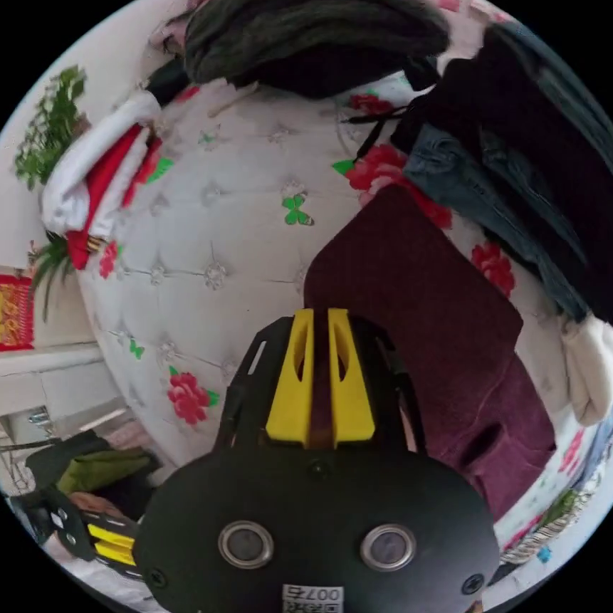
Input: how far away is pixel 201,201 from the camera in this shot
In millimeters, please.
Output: That's 265 millimeters.
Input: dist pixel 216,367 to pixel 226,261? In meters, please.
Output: I'd say 0.141 meters.
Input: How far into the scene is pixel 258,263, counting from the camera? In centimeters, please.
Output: Maybe 24.2 centimeters.
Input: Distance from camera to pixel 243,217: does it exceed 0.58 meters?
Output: no
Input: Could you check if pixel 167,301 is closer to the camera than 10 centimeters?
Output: no
